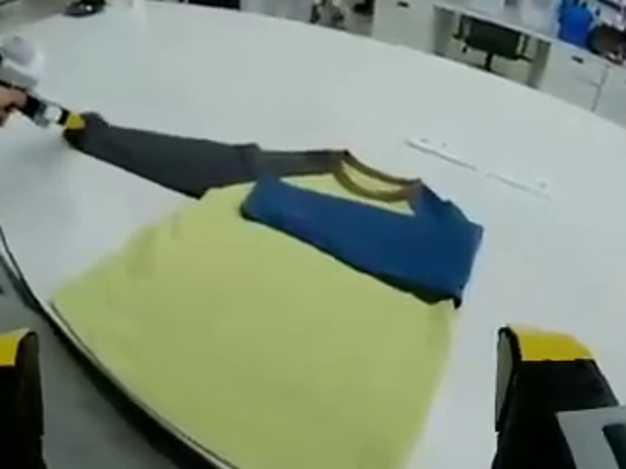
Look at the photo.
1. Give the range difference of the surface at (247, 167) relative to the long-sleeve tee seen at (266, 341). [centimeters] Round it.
20
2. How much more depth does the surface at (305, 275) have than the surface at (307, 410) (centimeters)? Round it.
11
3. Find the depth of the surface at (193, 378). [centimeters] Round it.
32
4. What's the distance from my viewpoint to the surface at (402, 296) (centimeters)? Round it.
42
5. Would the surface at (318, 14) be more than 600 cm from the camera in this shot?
No.
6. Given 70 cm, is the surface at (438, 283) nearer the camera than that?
Yes.
